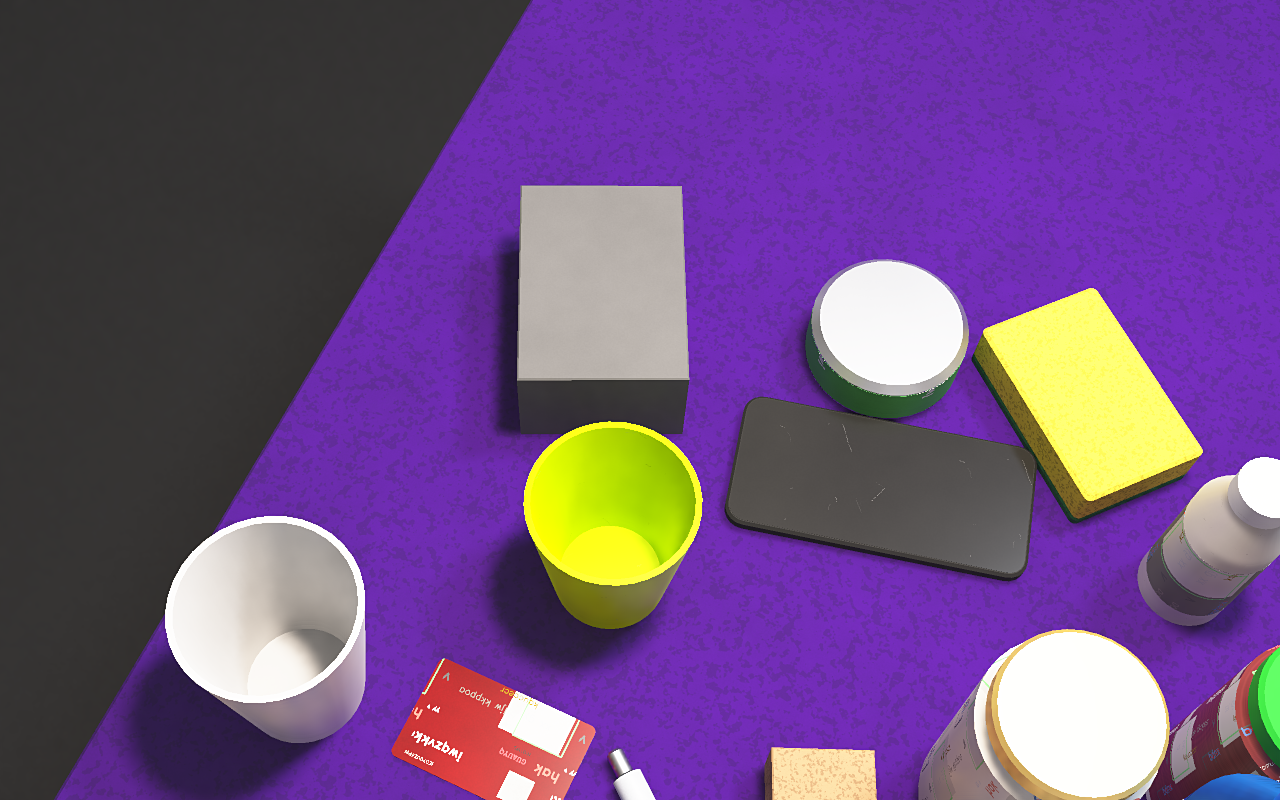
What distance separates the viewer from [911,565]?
82.4cm

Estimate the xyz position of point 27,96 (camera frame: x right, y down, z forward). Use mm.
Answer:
(-786, -389, 2038)

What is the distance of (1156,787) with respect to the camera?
2.468ft

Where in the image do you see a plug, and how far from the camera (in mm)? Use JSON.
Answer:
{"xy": [628, 778], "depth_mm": 753}

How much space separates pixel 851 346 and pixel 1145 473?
164 mm

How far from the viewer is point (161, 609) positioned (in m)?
1.725

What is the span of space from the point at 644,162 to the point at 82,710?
105.0 centimetres

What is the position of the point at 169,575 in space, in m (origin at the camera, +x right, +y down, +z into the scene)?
(-0.516, 0.193, 1.743)

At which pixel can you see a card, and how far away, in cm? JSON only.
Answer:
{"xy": [492, 738], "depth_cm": 77.4}

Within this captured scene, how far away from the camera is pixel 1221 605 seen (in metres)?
0.790

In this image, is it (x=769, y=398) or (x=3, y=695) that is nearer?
(x=769, y=398)

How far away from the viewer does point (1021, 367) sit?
2.769 ft

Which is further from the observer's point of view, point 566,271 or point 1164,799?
point 566,271

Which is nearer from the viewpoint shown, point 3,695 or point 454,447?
point 454,447

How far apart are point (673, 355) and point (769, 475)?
0.086 m

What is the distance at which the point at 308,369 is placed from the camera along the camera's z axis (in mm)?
1868

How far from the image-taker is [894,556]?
2.693 ft

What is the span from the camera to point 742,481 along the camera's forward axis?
2.737 ft

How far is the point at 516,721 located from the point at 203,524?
3.551ft
